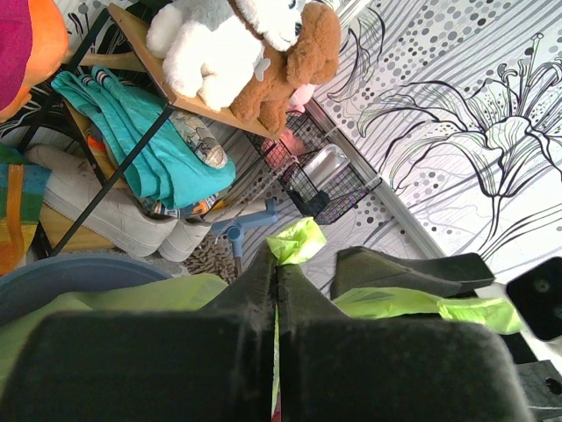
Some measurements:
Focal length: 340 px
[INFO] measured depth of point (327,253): 86.3 cm
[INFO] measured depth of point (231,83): 50.1 cm
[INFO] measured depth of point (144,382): 3.0 cm
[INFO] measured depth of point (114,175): 48.4 cm
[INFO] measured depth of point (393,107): 77.9 cm
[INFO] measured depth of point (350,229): 83.2 cm
